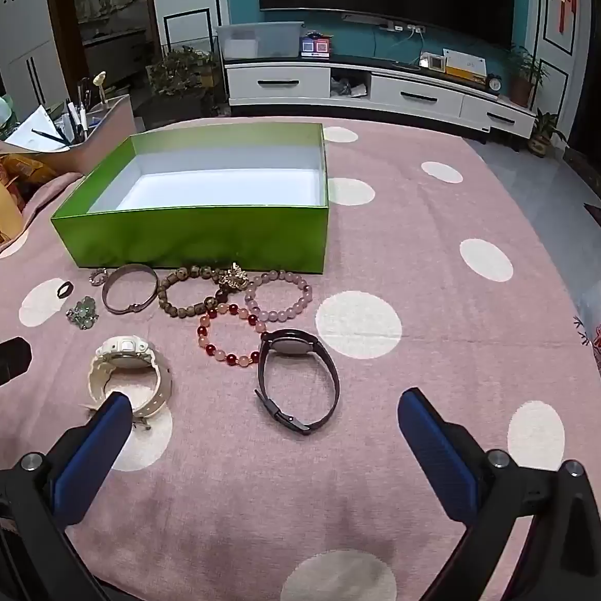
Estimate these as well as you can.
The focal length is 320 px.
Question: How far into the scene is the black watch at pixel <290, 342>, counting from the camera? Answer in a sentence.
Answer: The camera is separated from the black watch at pixel <290, 342> by 0.228 m.

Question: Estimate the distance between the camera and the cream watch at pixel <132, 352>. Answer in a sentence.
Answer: From the lens, the cream watch at pixel <132, 352> is about 0.209 m away.

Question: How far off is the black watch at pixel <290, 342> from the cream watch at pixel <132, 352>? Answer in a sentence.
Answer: The straight-line distance between the cream watch at pixel <132, 352> and the black watch at pixel <290, 342> is 0.114 m.

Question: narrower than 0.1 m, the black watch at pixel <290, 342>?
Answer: Yes

